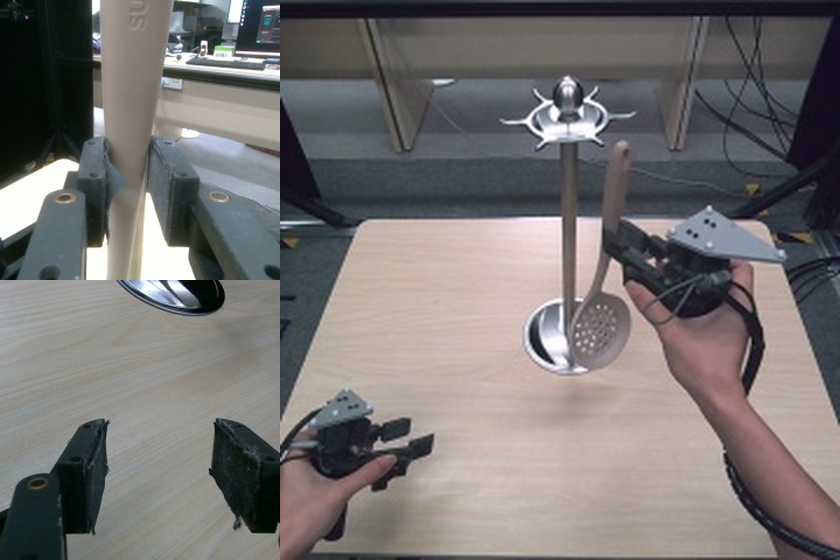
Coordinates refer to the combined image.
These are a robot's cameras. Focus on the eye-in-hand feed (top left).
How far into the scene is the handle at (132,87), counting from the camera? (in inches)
About 3.2in from the camera.

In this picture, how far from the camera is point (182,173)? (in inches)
The depth is 3.0in.

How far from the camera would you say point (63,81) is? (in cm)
Maybe 132.2cm.

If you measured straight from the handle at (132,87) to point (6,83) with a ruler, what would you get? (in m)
My estimate is 1.228m.

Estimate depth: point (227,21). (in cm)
Somewhere near 310.9cm.

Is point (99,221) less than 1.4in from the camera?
no

